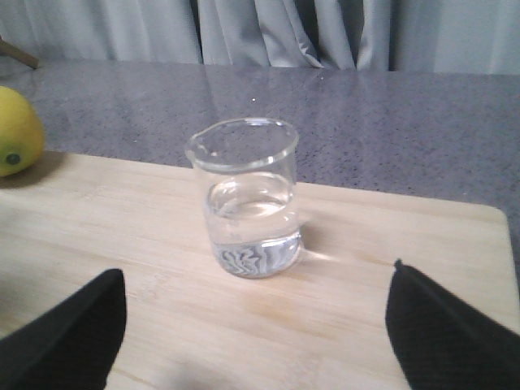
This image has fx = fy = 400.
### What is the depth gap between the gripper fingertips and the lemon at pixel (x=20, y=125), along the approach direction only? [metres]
0.180m

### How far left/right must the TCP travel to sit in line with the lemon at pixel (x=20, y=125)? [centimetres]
left by 16.6cm

